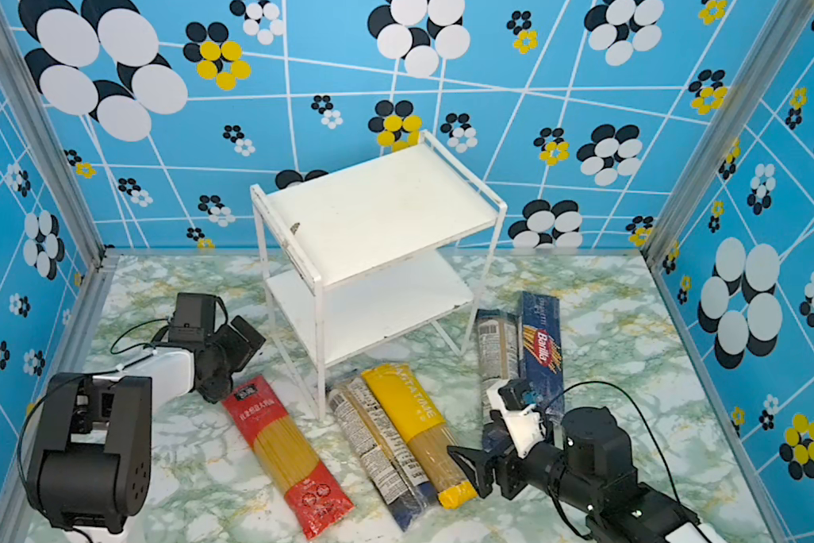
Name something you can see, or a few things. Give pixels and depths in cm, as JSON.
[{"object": "clear blue spaghetti bag", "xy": [362, 421], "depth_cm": 94.2}, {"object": "dark blue spaghetti box", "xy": [534, 310], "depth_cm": 108.3}, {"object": "clear dark spaghetti bag", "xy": [498, 333], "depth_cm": 105.5}, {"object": "white metal two-tier shelf", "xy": [360, 254], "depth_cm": 76.6}]
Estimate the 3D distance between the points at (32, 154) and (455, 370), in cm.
84.3
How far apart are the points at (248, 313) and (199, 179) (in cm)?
27.7
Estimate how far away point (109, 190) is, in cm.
115.2
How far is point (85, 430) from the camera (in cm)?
56.9
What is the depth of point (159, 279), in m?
1.186
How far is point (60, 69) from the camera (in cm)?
95.1
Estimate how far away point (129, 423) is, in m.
0.530
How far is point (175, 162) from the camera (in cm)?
110.6
